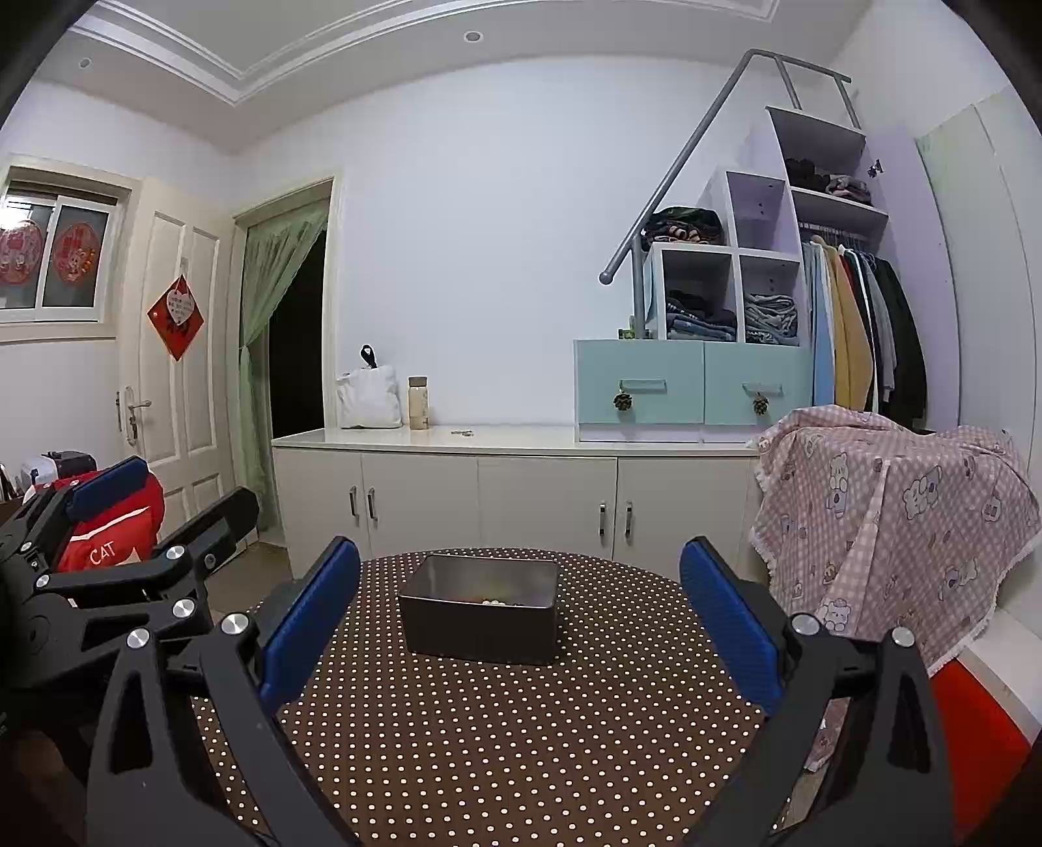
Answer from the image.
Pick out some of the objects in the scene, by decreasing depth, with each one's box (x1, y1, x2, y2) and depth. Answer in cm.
- green curtain: [239, 200, 329, 498]; 182.6 cm
- white tote bag: [337, 345, 402, 428]; 148.7 cm
- beige bottle: [408, 376, 429, 430]; 144.8 cm
- white cabinet: [273, 448, 371, 577]; 119.6 cm
- white door: [362, 453, 480, 557]; 113.2 cm
- white cabinet: [477, 456, 616, 558]; 105.2 cm
- folded clothes: [642, 207, 723, 251]; 104.0 cm
- white door: [613, 457, 752, 580]; 100.5 cm
- dark gray rectangular box: [398, 554, 559, 665]; 32.2 cm

